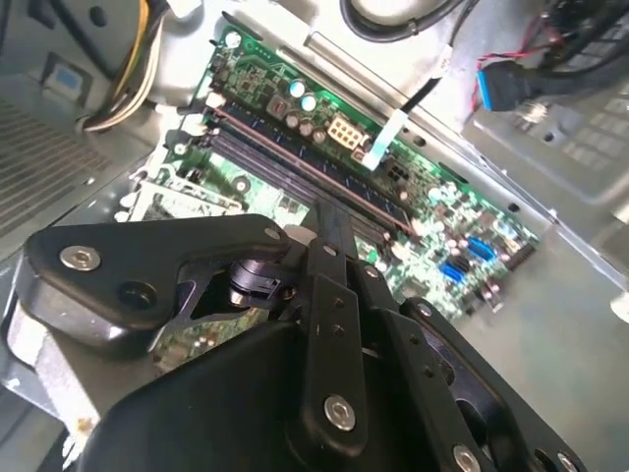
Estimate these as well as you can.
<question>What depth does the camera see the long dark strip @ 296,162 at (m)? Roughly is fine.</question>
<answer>0.21 m</answer>
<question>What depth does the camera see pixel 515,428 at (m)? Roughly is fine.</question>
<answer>0.08 m</answer>
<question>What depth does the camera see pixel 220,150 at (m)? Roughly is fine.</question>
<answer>0.24 m</answer>
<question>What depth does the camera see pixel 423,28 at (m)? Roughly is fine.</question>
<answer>0.21 m</answer>
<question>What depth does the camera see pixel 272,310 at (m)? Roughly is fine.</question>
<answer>0.11 m</answer>
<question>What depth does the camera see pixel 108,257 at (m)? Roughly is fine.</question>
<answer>0.07 m</answer>
